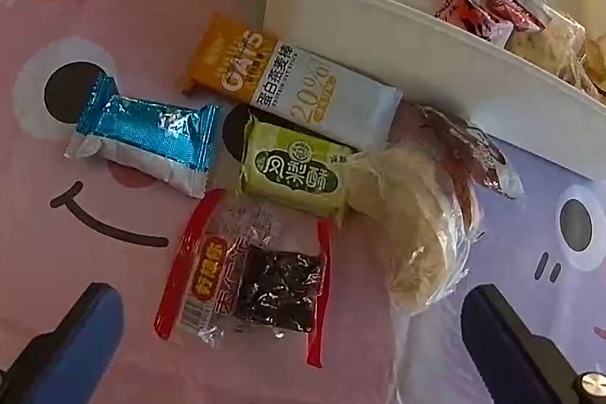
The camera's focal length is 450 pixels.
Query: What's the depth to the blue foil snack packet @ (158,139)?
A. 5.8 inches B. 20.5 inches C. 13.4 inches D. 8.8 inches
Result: D.
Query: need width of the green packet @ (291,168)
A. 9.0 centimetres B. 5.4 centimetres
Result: B.
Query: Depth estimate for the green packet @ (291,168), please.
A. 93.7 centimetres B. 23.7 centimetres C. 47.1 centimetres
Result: B.
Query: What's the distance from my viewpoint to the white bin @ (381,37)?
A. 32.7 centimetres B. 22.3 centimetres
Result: B.
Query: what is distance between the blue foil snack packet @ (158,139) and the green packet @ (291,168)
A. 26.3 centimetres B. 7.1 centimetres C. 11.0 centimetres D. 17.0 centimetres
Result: B.
